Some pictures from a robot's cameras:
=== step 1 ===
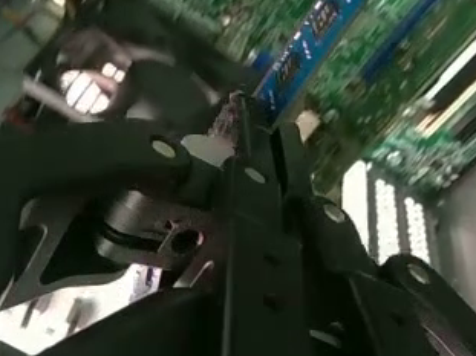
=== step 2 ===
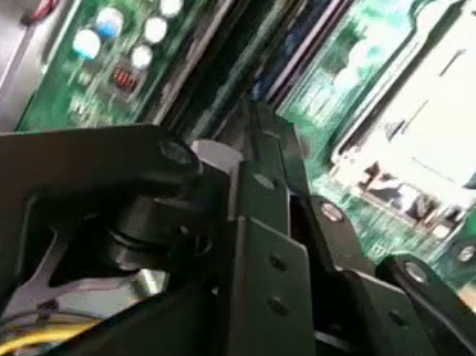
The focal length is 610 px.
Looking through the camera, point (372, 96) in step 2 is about 18.9 centimetres away.
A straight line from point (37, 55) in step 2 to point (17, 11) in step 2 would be 1.5 centimetres long.
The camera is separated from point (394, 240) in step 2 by 21.8 centimetres.
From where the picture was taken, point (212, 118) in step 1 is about 23.9 centimetres away.
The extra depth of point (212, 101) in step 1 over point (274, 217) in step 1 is 13.7 centimetres.
